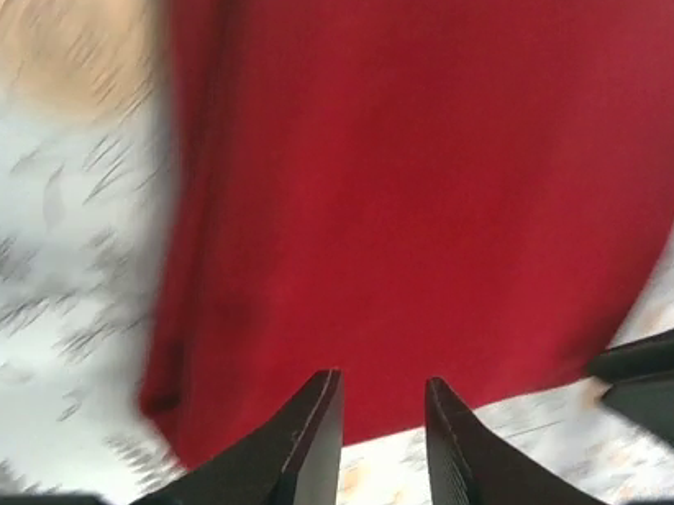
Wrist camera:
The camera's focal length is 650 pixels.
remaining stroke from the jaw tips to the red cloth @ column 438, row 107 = 0.092 m
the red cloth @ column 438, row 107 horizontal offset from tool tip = 0.018 m right
